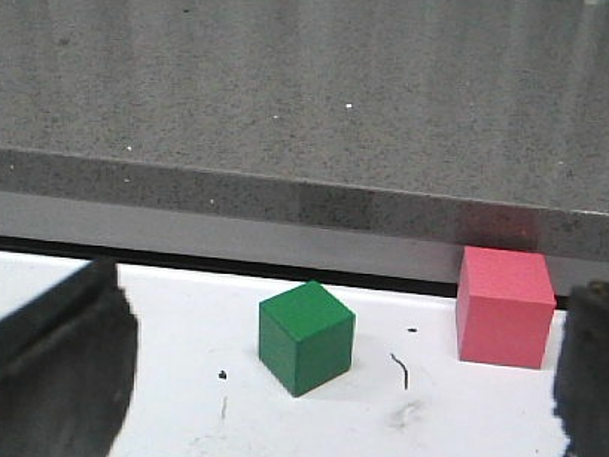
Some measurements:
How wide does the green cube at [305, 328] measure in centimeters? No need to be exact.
7 cm
